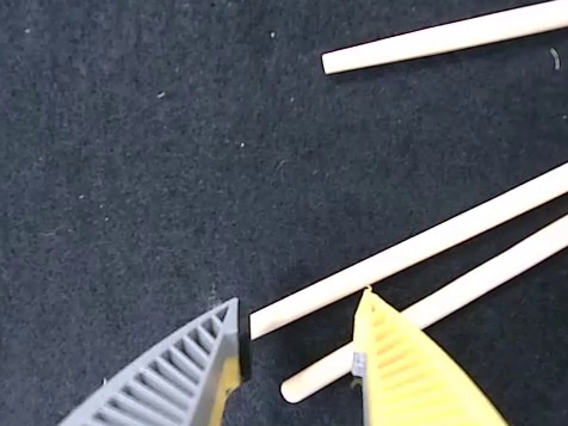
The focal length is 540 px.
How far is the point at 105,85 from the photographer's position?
0.141 metres

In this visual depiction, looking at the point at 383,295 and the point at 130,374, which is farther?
the point at 383,295

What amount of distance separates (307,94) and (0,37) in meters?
0.085

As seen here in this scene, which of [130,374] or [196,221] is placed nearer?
[130,374]

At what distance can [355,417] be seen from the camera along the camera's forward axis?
129 mm

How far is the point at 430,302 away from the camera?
125 millimetres

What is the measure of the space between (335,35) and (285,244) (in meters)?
0.052

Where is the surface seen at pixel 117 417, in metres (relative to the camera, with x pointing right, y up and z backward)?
(-0.027, -0.033, -0.086)

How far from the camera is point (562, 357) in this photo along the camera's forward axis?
0.122 metres

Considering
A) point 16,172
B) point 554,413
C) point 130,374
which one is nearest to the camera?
point 130,374

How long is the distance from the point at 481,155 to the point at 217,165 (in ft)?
0.205

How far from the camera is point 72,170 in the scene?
0.465ft

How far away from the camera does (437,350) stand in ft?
0.342

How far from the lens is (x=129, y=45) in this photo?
0.140 meters

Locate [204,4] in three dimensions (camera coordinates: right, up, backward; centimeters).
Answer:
(-2.0, 5.2, -13.7)

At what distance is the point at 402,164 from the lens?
0.422ft

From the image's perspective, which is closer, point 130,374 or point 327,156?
point 130,374

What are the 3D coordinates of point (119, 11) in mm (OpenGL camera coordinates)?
(-42, 52, -141)

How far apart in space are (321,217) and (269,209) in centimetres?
1.3

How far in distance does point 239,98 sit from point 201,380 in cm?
7.0

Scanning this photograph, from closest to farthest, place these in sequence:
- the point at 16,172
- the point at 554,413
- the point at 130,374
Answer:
the point at 130,374 → the point at 554,413 → the point at 16,172

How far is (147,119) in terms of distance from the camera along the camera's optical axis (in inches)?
5.47

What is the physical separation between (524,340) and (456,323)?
0.049 ft
